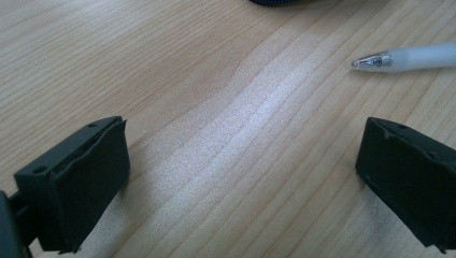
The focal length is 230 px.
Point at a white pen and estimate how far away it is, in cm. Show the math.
Position in the image: (401, 59)
Opposite edges: (403, 48), (405, 70)
Apparent span = √((405 − 403)² + (70 − 48)²) = 22 px
Actual span ≈ 1.1 cm
Depth = focal length × actual span / apparent span = 230 × 1.1 / 22 = 11.5 cm
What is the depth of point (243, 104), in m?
0.108
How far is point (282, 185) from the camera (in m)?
0.094
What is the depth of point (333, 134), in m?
0.102
